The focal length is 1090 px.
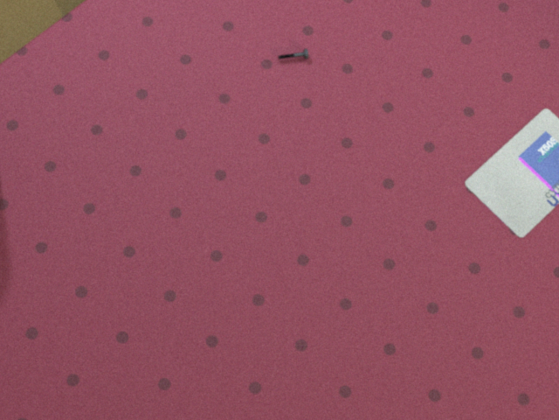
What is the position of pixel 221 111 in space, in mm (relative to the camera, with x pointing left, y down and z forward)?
(40, -68, 751)

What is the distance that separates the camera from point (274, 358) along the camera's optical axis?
0.695 m

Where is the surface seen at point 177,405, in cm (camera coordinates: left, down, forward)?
(6.4, 12.2, 68.0)

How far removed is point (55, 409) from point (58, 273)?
87 mm

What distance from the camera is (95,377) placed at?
683mm

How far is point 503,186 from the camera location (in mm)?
745

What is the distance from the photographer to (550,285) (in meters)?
0.724

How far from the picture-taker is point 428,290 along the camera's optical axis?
717 mm

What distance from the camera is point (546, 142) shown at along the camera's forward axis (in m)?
0.759

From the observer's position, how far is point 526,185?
74.7 centimetres

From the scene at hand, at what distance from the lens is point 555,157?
29.74 inches

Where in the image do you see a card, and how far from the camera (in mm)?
(533, 172), 750 mm
